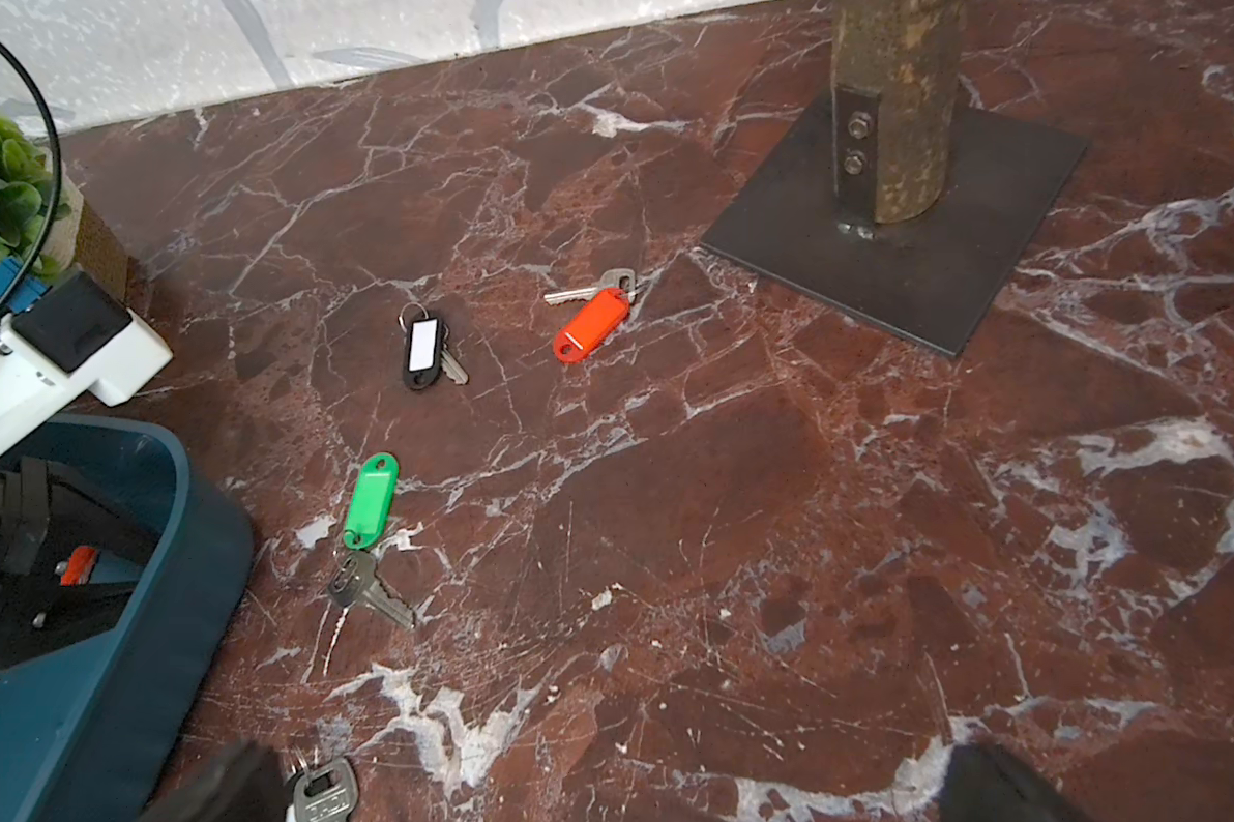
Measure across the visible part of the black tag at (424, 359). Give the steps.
Real size: about 4.3 cm
Opposite edges: (422, 390), (428, 314)
Apparent size = sqrt((428 - 422)^2 + (390 - 314)^2) = 76 px
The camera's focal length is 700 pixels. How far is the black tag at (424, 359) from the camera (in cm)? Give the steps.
Depth = focal length * real size / apparent size = 700 * 4.3 / 76 = 39.6 cm
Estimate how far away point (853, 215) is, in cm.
35.7
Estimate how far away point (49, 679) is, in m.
0.344
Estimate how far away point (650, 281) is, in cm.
38.6
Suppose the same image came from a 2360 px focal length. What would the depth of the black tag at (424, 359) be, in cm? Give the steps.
Depth = focal length * real size / apparent size = 2360 * 4.3 / 76 = 133.5 cm
